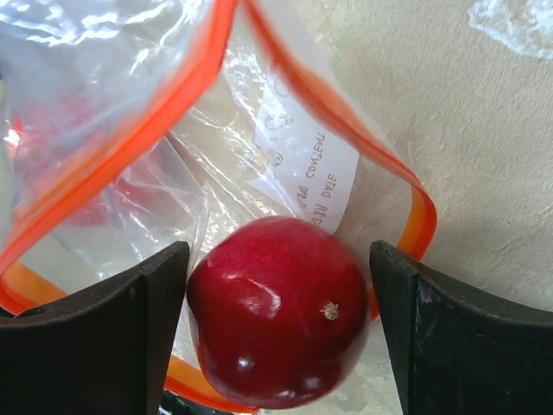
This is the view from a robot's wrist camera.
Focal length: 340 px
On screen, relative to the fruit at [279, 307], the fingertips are higher.
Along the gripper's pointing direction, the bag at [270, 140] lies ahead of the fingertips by 58 millimetres.
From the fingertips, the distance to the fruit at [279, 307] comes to 45 millimetres.
